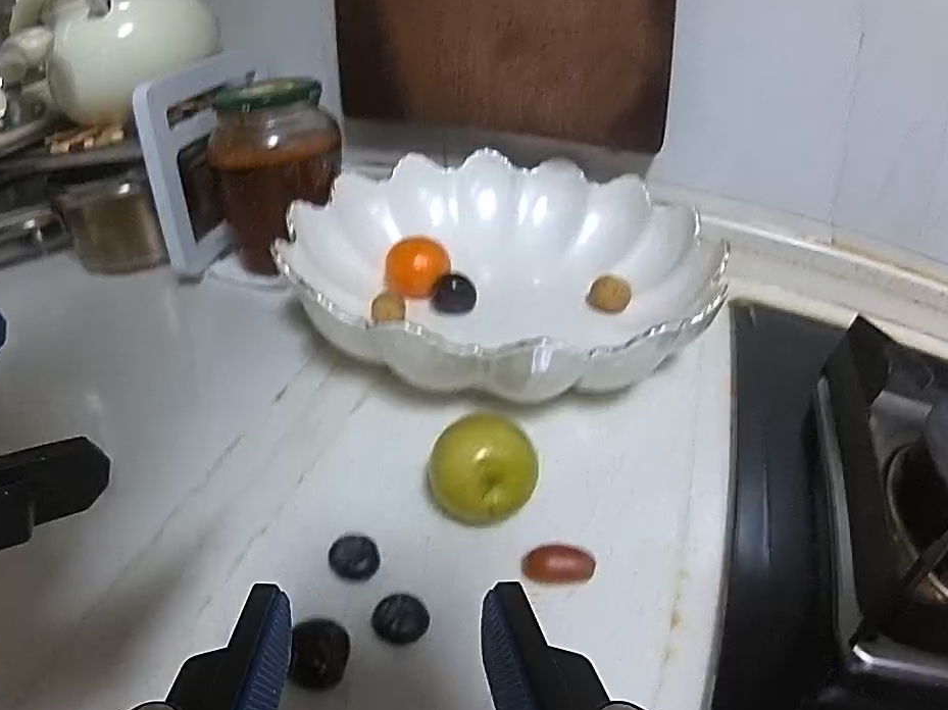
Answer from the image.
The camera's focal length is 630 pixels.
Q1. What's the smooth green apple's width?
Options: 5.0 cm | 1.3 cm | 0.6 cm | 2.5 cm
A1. 5.0 cm

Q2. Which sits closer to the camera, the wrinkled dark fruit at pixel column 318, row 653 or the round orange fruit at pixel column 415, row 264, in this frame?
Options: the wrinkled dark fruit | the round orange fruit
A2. the wrinkled dark fruit

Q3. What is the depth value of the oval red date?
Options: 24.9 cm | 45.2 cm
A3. 24.9 cm

